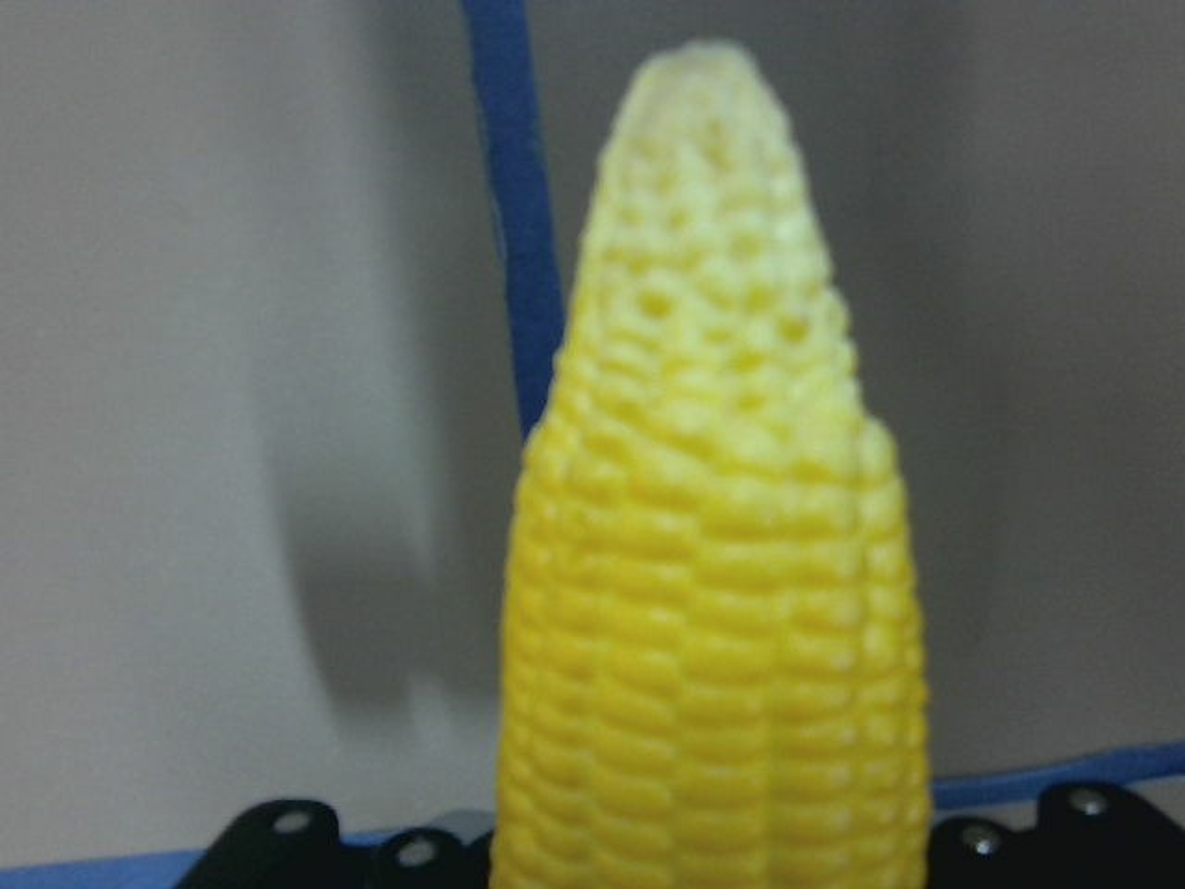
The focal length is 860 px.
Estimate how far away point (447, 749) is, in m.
0.17
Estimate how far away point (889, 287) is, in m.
0.15
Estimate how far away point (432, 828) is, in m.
0.11
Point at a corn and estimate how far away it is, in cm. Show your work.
Pixel: (713, 704)
Edge pixels: (524, 466), (895, 466)
Apparent size = 895 - 524 = 371 px
Real size ≈ 4.4 cm
Depth = focal length × real size / apparent size = 860 × 4.4 / 371 = 10.2 cm
